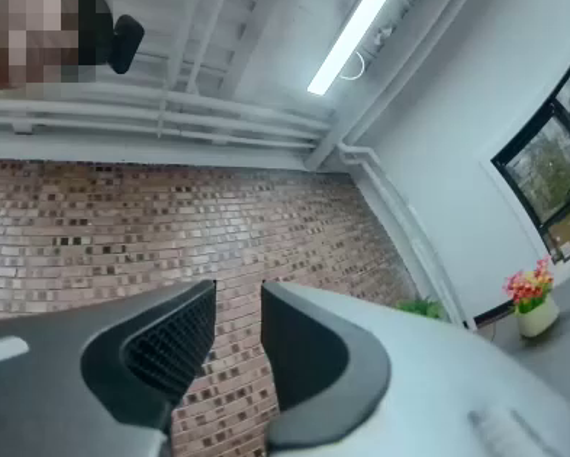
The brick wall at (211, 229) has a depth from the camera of one hundred sixty centimetres.
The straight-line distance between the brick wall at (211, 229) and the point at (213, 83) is one hundred forty-two centimetres.
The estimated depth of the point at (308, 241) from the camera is two hundred twelve centimetres.
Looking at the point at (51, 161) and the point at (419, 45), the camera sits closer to the point at (51, 161).
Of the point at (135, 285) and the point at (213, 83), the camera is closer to the point at (135, 285).
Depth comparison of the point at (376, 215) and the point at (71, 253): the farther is the point at (376, 215).
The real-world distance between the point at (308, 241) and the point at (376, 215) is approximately one hundred forty-six centimetres.
